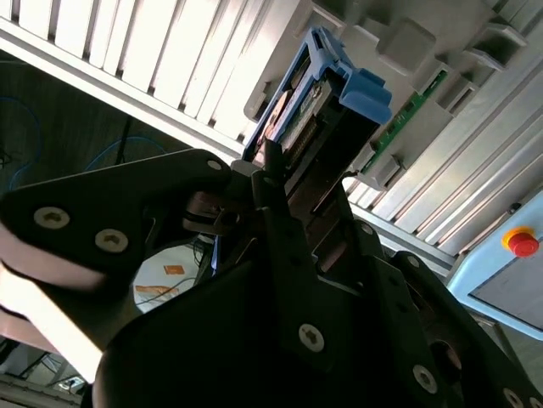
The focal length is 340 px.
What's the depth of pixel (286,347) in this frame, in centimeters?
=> 6.2 cm
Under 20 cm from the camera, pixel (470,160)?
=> nope
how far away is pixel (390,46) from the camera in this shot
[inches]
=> 8.6 in
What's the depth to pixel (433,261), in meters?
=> 0.496 m
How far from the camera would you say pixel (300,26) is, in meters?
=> 0.335 m
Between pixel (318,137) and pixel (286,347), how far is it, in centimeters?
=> 9.2 cm
